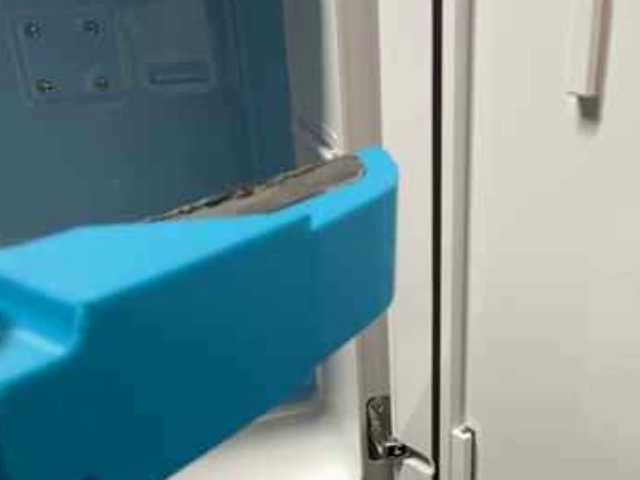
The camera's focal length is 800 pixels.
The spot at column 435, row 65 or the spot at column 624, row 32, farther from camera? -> the spot at column 435, row 65
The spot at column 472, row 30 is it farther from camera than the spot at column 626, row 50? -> yes
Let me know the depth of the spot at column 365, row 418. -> 0.359 m
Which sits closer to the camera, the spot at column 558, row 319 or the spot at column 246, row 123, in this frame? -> the spot at column 558, row 319
